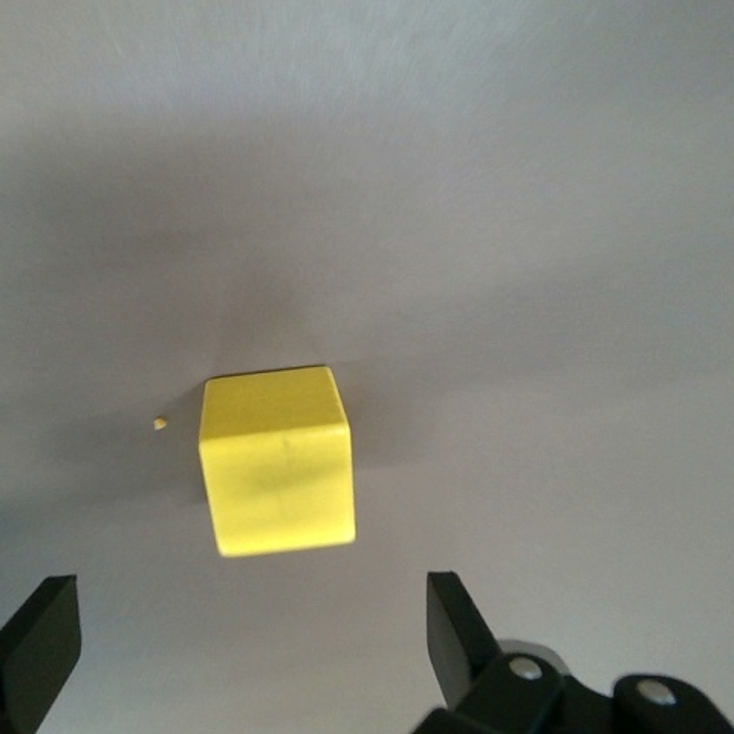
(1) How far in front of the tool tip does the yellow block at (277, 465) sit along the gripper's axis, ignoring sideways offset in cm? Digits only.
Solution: 2.7
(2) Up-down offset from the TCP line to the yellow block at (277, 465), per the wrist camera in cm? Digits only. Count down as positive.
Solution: -2.6
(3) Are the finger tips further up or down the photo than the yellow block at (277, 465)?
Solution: down
